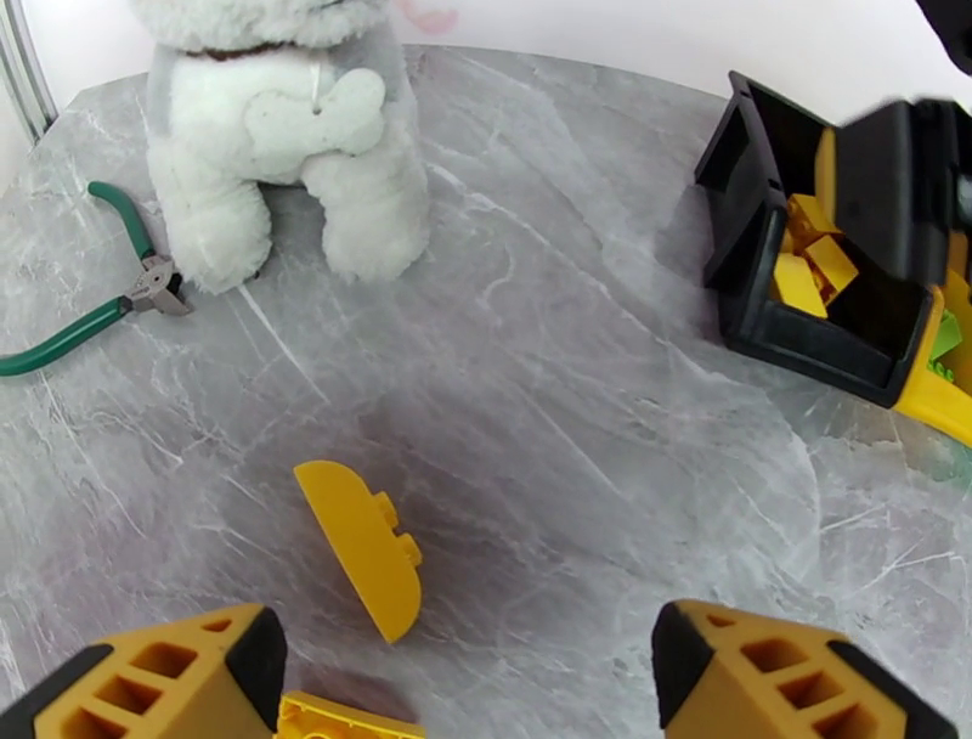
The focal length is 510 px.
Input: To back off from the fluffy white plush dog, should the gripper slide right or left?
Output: Right.
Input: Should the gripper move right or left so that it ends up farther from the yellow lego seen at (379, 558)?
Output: Right.
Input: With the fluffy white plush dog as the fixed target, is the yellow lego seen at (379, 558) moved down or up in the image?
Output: Up.
